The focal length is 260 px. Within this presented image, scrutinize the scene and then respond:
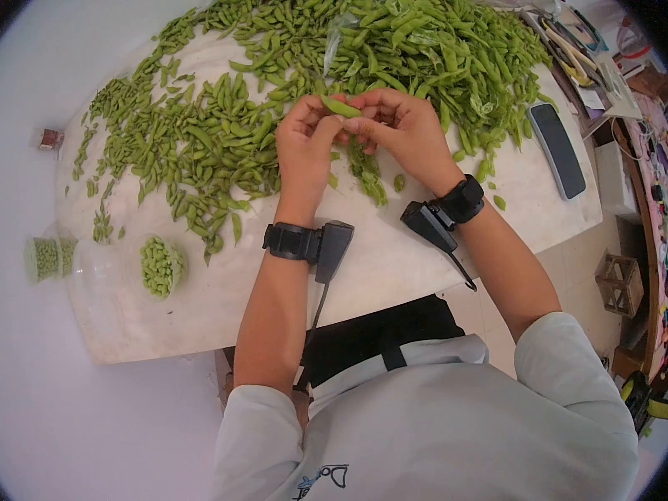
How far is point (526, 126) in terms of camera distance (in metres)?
0.28

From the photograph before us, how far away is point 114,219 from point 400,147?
1.638 ft

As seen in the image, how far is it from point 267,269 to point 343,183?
139mm

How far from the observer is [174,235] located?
13.32 inches

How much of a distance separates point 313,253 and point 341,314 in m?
0.09

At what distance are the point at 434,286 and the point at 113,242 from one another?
0.56m

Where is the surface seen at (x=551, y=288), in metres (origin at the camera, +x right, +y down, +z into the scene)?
(0.282, 0.044, 0.239)

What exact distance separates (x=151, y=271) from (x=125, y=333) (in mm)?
205

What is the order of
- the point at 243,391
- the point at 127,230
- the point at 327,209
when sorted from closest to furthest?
1. the point at 243,391
2. the point at 327,209
3. the point at 127,230

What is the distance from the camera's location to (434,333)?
1.358ft

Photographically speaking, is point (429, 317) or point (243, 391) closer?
point (243, 391)

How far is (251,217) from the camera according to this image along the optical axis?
1.071ft

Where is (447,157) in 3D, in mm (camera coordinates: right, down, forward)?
(112, -92, 224)

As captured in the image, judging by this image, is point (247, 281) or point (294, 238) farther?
point (247, 281)

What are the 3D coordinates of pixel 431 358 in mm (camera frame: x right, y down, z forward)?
(154, 166, 354)

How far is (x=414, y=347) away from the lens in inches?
14.86

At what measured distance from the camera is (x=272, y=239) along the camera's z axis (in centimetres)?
26.1

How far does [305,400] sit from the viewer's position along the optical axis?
1.723 feet

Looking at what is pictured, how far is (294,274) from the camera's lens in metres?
0.28

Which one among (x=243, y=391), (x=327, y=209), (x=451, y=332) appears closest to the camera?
(x=243, y=391)

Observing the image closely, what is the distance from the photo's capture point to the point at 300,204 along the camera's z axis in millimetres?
256

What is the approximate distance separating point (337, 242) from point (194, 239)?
212 mm
